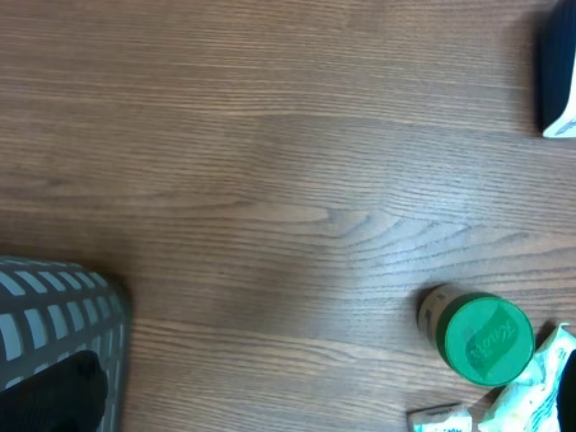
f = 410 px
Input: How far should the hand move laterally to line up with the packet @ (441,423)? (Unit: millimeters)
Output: Something like 117 millimeters to the right.
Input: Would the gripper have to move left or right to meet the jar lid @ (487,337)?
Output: Should be right.
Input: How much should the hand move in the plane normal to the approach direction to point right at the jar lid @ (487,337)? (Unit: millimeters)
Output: In the gripper frame, pointing the fingers straight at the jar lid @ (487,337) calls for a shift of 131 millimeters to the right and 128 millimeters down.
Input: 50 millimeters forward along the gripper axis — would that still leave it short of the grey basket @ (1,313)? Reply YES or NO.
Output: YES
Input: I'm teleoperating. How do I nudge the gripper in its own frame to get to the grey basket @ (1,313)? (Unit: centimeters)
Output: It's 14.9 centimeters to the left, 5.3 centimeters down and 9.1 centimeters forward in the gripper's frame.
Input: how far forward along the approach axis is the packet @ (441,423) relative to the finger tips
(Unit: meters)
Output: Estimated 0.173 meters.
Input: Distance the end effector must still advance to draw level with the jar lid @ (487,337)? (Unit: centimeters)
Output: Estimated 16.2 centimeters.
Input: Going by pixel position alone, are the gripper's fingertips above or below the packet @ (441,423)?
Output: In the photo, the gripper's fingertips are above the packet @ (441,423).
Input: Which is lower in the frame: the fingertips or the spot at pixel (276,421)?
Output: In the frame, the spot at pixel (276,421) appears lower than the fingertips.
